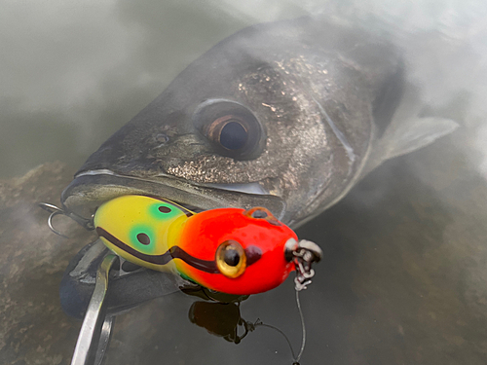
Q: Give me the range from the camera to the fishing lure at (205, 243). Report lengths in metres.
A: 0.106 meters
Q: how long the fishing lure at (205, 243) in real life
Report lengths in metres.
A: 0.062 meters
